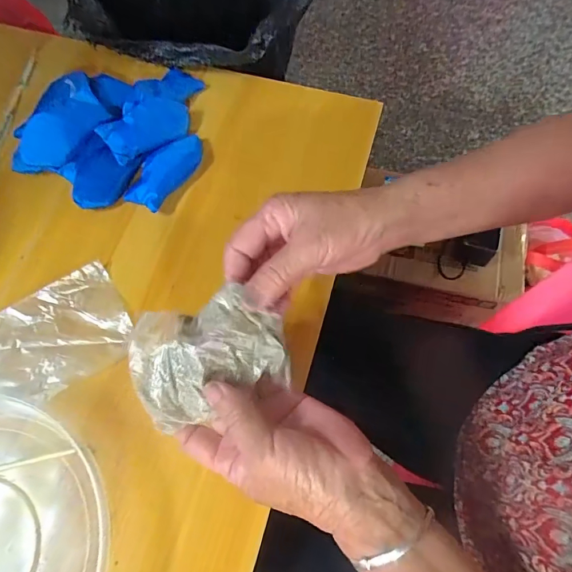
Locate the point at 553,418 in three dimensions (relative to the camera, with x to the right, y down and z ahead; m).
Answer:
(0.185, 0.092, 0.293)

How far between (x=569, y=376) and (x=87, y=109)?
1.602 ft

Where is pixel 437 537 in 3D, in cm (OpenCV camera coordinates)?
(9.2, 15.3, 25.3)

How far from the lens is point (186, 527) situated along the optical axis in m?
0.311

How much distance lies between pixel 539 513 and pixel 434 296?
442 mm

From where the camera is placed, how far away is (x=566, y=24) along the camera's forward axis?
129.1cm

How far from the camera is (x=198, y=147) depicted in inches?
17.92

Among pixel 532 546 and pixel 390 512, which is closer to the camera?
pixel 390 512

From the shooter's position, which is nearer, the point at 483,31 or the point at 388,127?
the point at 388,127

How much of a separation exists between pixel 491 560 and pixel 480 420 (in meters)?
0.111

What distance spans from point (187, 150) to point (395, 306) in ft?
1.502

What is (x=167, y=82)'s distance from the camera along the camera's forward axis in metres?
0.481

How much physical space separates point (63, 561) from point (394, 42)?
4.727 feet

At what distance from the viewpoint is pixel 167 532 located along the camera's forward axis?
1.018 feet

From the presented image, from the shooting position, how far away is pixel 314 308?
0.399 meters

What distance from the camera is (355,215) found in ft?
0.907

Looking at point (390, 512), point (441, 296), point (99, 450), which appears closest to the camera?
point (390, 512)

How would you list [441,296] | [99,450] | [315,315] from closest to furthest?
[99,450] → [315,315] → [441,296]

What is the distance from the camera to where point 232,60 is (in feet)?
1.580

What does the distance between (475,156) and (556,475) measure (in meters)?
0.220

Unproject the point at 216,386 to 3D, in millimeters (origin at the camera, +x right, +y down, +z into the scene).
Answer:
(-45, 65, 270)

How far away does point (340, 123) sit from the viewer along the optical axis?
49.0cm
